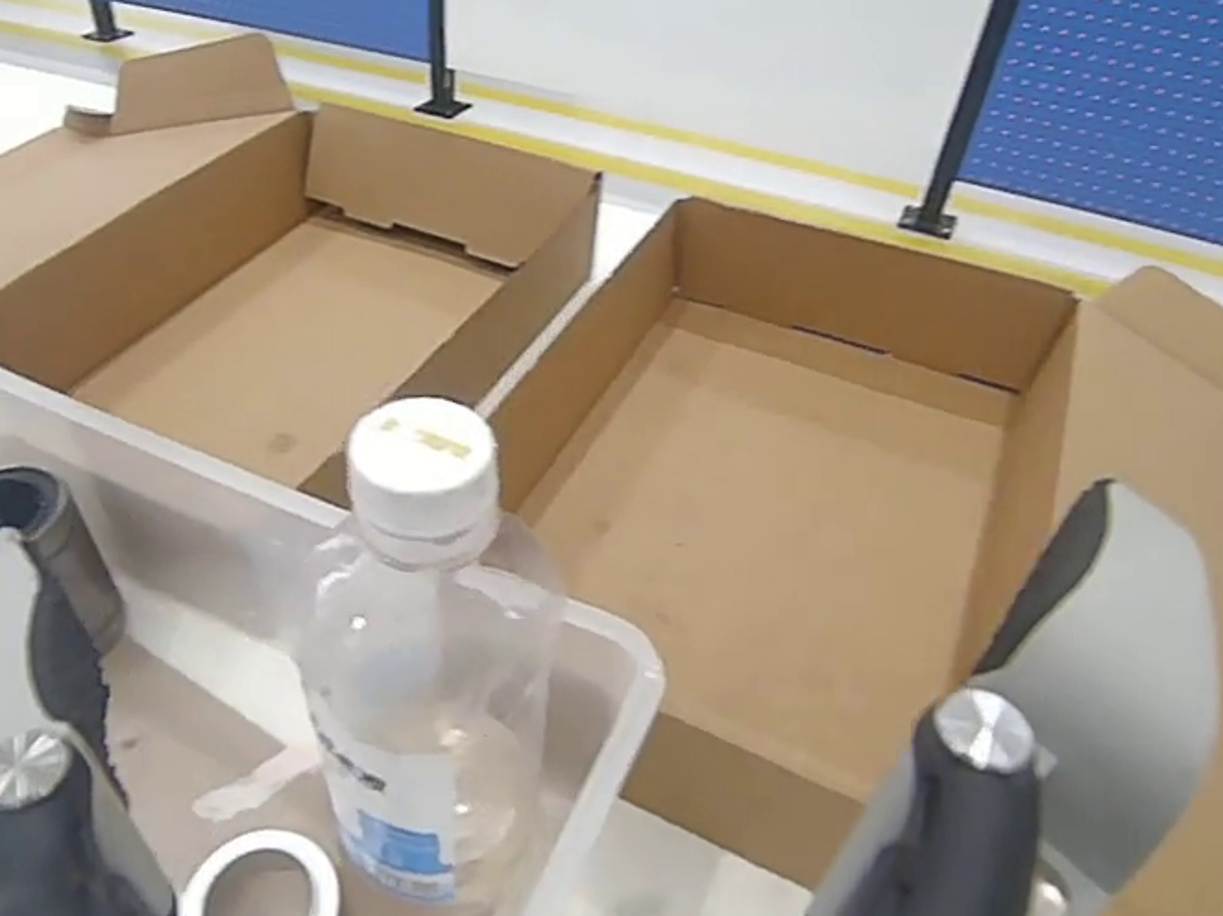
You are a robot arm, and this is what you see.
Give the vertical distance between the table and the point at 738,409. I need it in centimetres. 0.0 centimetres.
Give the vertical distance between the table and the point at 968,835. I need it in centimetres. 23.2 centimetres.
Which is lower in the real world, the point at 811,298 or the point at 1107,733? The point at 811,298.
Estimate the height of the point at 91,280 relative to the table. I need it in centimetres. 4.6 centimetres.
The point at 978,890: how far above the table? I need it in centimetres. 23.2 centimetres.
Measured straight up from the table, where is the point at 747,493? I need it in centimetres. 0.0 centimetres.
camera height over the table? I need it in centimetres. 30.6 centimetres.
